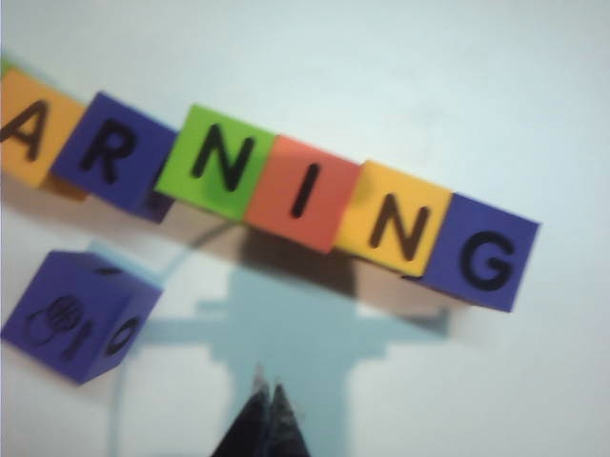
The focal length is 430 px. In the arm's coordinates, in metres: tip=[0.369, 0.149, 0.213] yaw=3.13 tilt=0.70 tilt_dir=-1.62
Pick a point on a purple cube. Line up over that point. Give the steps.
Purple cube: pixel (112, 156)
Spot straight below the gripper: (289, 327)
Gap right in the image ~ -0.099 m
Gap up in the image ~ 0.094 m
Image right, in the arm's axes = (cos(yaw), sin(yaw)) = (cos(3.13), sin(3.13)) = (-1.000, 0.012)
Image up, in the arm's axes = (-sin(yaw), cos(yaw)) = (-0.012, -1.000)
Move = gap right * image right + gap up * image up = -0.099 * (-1.000, 0.012) + 0.094 * (-0.012, -1.000) = (0.098, -0.095) m
Target = tip + move = (0.369, 0.149) + (0.098, -0.095) = (0.467, 0.054) m
Length of the move = sqrt(0.098**2 + (-0.095)**2) = 0.136 m
Lined up before moving (within 0.02 m)? 0.136 >= 0.02, so no
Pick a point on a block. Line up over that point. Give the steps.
Block: pixel (79, 316)
Spot straight below the gripper: (289, 327)
Gap right in the image ~ -0.111 m
Gap up in the image ~ 0.008 m
Image right, in the arm's axes = (cos(yaw), sin(yaw)) = (cos(3.13), sin(3.13)) = (-1.000, 0.012)
Image up, in the arm's axes = (-sin(yaw), cos(yaw)) = (-0.012, -1.000)
Move = gap right * image right + gap up * image up = -0.111 * (-1.000, 0.012) + 0.008 * (-0.012, -1.000) = (0.111, -0.009) m
Target = tip + move = (0.369, 0.149) + (0.111, -0.009) = (0.480, 0.140) m
Length of the move = sqrt(0.111**2 + (-0.009)**2) = 0.111 m
Lined up before moving (within 0.02 m)? 0.111 >= 0.02, so no
